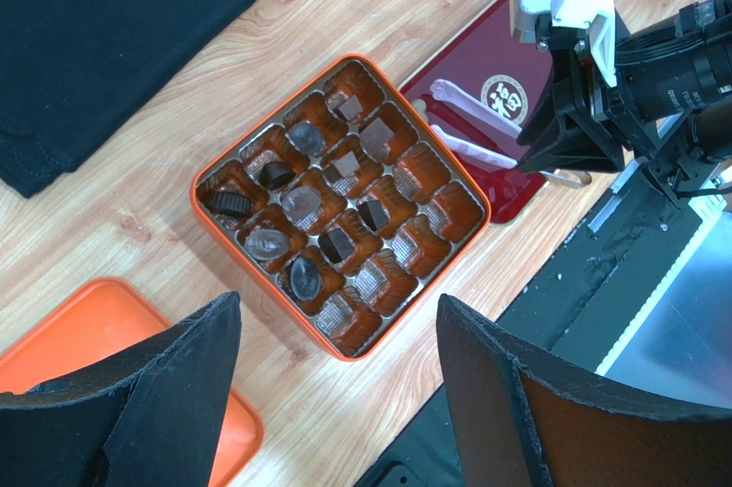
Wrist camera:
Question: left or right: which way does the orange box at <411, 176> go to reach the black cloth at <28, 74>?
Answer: Left

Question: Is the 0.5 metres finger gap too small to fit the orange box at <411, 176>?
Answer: Nope

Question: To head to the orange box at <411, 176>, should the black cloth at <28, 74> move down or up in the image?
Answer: Down

